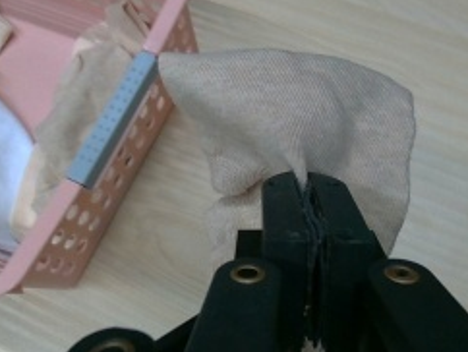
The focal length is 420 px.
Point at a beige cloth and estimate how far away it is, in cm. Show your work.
Pixel: (109, 43)
Opposite edges: (18, 197), (132, 6)
Size in pixels = √((132 - 18)² + (197 - 6)²) = 222 px
True size ≈ 15.4 cm
Distance = focal length · true size / size in pixels = 420 · 15.4 / 222 = 29.1 cm
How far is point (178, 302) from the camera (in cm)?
26.3
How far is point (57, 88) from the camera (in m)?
0.31
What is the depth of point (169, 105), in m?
0.30
